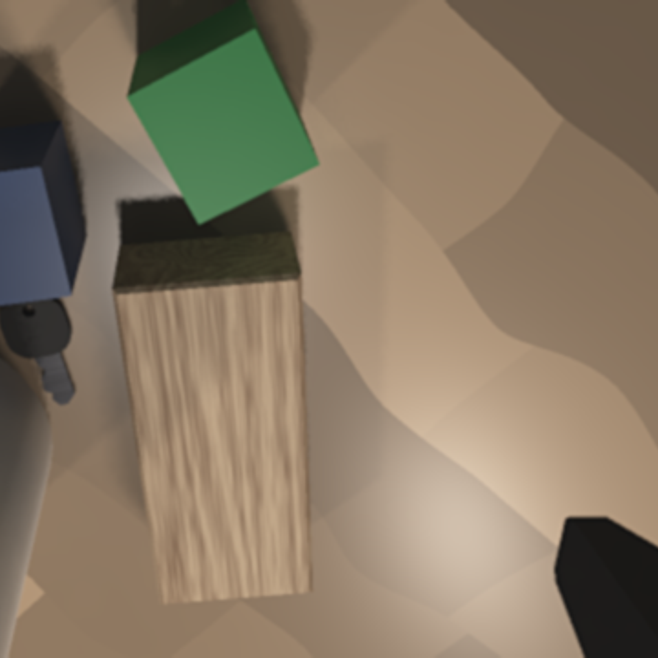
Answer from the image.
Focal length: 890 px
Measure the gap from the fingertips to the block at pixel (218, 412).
161 millimetres.
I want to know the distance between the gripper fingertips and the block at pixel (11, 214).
137 millimetres.
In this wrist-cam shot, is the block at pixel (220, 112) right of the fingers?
Yep.
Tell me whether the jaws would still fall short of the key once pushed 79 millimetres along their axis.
Yep.
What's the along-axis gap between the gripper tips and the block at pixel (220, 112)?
129 millimetres.
